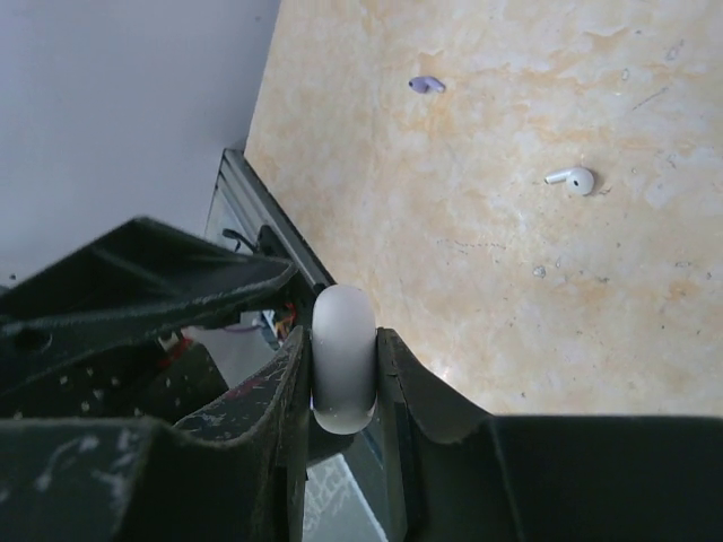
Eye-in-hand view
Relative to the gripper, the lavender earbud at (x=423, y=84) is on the right.
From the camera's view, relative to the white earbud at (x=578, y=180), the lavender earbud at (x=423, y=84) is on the left.
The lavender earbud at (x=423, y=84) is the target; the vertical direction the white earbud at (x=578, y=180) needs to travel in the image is up.
